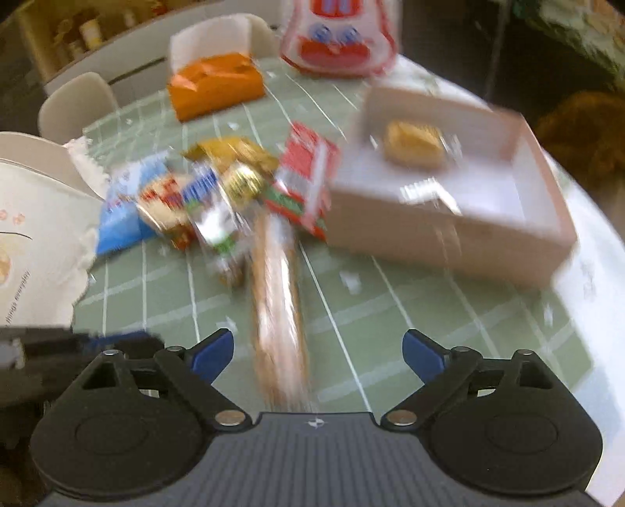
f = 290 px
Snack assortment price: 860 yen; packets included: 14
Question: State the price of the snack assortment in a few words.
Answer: 860 yen

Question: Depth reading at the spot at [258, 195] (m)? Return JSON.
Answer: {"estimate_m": 0.26}

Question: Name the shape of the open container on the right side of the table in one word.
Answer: Rectangular

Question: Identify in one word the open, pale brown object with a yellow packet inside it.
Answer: Box

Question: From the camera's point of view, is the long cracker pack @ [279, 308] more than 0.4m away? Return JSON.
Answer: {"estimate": false}

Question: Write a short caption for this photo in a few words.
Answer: Gripper facing snacks on a table

